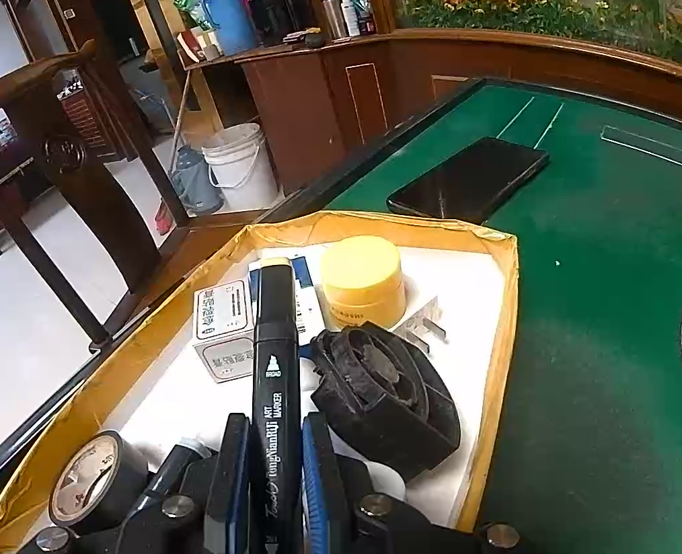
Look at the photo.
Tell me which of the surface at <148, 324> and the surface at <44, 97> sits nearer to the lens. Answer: The surface at <148, 324> is in front.
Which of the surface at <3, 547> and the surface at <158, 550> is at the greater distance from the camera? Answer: The surface at <3, 547> is further away.
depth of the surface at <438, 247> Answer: Approximately 23.2cm.
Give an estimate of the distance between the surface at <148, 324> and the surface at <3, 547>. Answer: I'd say 15.7cm.
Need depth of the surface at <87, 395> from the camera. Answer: It's about 18.2cm away.
